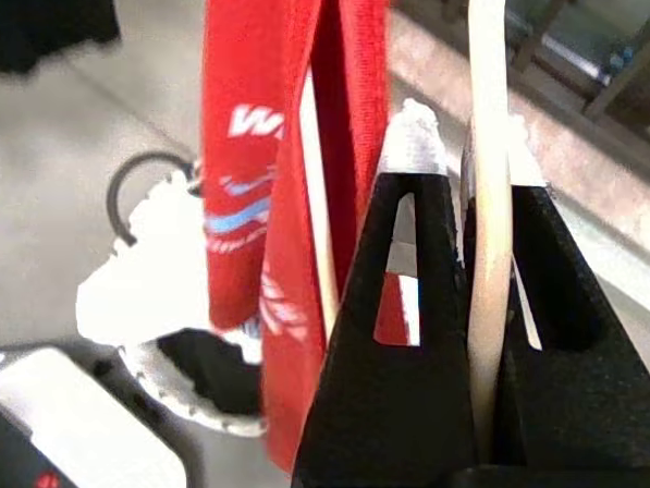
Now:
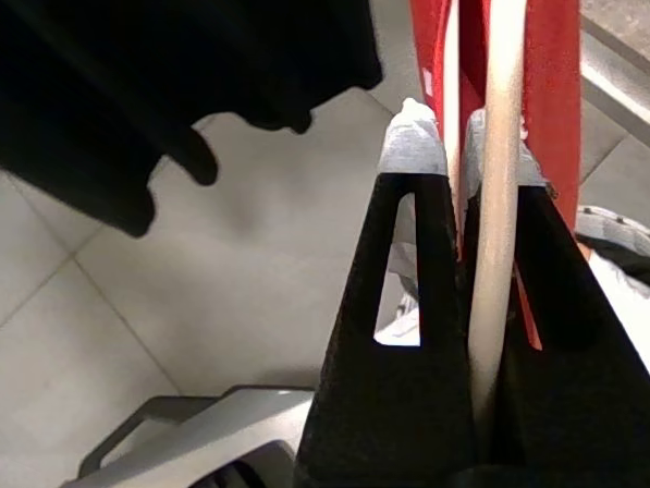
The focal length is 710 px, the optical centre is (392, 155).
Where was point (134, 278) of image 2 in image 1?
out of view
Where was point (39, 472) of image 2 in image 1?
out of view
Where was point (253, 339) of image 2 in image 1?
out of view
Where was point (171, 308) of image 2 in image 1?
out of view
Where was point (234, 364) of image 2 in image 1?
out of view
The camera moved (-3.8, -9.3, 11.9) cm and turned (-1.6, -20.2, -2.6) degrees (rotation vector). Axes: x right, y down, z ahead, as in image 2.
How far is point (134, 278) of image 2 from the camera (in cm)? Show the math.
In image 1: out of view, so can't triangulate
Depth ≈ 128.6 cm
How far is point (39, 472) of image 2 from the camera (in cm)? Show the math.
In image 1: out of view, so can't triangulate
Depth ≈ 120.5 cm
